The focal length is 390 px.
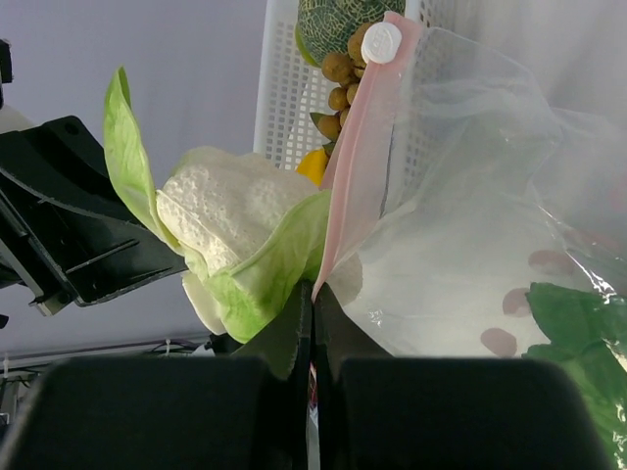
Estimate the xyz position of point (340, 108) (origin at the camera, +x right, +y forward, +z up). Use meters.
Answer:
(0.023, 0.382, 0.131)

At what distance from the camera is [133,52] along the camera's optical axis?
1.681 ft

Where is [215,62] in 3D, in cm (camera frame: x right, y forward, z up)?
(-15.3, 57.1, 26.5)

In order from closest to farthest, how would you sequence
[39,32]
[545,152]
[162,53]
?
[545,152], [39,32], [162,53]

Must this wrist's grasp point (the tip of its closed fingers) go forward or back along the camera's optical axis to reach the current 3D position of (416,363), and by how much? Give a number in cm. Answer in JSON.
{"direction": "back", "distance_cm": 11.5}

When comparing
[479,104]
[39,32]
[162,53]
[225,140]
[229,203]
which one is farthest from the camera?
[225,140]

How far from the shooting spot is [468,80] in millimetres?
349

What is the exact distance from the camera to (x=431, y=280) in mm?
367

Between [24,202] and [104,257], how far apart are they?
0.047 metres

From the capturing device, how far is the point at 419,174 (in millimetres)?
363

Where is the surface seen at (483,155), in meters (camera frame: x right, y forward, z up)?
(0.148, 0.341, 0.075)

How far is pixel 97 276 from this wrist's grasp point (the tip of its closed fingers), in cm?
14.0

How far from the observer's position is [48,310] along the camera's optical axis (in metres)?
0.205

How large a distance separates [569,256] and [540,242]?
25mm

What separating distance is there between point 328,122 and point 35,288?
0.292 meters

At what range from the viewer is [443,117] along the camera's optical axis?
35.4 centimetres

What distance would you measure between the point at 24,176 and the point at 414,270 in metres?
0.310

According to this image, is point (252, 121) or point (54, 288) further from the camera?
point (252, 121)

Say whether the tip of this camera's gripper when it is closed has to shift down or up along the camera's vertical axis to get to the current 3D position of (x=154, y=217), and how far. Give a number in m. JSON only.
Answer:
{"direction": "up", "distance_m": 0.028}

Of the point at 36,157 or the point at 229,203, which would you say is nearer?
the point at 229,203

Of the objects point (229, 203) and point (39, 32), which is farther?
point (39, 32)

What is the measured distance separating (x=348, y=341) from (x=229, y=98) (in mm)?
597

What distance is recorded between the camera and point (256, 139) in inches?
20.01

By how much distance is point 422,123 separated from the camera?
14.18 inches

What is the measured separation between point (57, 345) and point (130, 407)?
82.1cm

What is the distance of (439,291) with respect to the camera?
364mm

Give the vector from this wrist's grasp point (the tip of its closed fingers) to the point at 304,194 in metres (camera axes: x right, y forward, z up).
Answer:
(-0.004, 0.010, 0.038)
